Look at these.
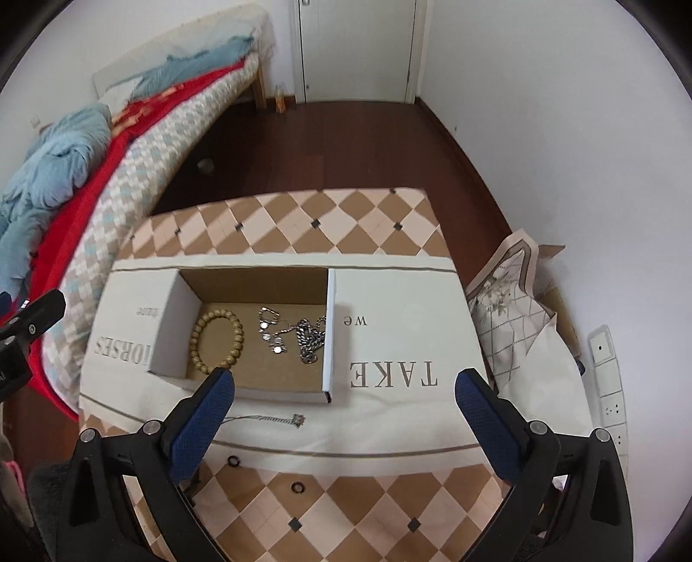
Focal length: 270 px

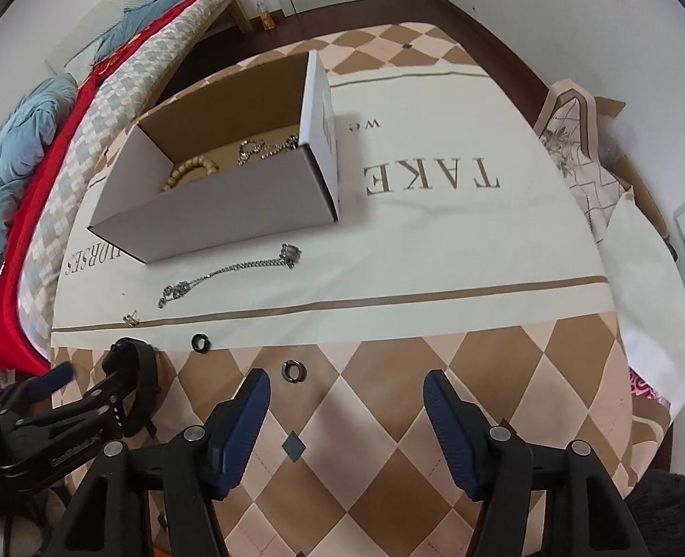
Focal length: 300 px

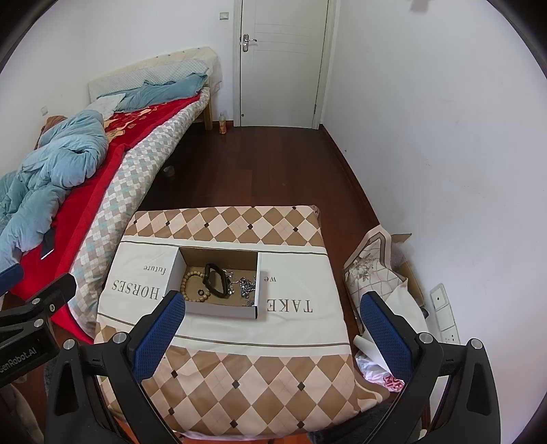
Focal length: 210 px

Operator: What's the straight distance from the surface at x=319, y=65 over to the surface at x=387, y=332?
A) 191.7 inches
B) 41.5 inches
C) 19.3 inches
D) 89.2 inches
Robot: D)
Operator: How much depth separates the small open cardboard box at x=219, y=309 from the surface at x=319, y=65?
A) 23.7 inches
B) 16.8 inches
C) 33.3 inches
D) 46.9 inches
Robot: D)
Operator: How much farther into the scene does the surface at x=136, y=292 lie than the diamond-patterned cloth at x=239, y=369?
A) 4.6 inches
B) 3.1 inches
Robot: B)
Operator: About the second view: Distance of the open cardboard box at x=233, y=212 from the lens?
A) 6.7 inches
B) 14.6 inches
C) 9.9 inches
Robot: A)
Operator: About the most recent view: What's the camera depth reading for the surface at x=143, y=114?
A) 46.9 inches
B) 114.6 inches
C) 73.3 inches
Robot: A)
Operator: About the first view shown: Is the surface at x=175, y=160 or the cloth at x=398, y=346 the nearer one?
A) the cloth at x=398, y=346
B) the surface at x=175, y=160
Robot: A)
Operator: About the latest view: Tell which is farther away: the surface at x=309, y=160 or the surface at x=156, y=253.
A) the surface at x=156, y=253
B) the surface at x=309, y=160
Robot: B)
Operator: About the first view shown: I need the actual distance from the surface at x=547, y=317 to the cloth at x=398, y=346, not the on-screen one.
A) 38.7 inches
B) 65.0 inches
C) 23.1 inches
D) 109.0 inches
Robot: C)
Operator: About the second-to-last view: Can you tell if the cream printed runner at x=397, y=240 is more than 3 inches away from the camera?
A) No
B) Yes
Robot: B)
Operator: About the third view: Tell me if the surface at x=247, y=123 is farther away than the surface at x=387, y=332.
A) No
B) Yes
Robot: B)
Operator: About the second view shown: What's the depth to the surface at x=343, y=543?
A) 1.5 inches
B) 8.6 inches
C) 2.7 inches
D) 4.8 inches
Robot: D)
